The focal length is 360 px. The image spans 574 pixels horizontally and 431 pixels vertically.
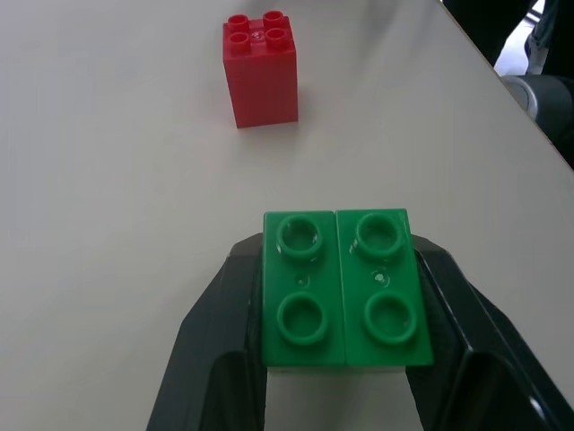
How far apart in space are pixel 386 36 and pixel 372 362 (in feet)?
0.669

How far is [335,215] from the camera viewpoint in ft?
0.259

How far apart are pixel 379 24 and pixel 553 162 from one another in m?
0.134

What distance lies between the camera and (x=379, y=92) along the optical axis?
0.591 ft

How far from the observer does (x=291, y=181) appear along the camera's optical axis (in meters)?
0.151

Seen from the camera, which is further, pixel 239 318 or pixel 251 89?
pixel 251 89

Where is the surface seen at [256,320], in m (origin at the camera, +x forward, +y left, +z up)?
(0.068, 0.006, -0.020)

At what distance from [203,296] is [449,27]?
0.739 ft

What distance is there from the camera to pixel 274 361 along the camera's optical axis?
67mm

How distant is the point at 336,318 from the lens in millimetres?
69

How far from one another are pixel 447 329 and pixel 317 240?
29 mm

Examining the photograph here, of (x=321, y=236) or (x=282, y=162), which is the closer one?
(x=321, y=236)

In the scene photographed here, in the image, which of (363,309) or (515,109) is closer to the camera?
(363,309)

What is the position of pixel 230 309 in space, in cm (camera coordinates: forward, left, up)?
(6.5, 1.1, -1.7)

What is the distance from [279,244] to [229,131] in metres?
0.114

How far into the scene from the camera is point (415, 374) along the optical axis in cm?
7.6

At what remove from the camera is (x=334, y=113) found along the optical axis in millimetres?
174

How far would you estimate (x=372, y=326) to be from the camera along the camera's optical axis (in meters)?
0.066

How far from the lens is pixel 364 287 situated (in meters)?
0.071

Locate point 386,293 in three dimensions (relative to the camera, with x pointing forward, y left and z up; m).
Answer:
(0.068, -0.019, -0.015)
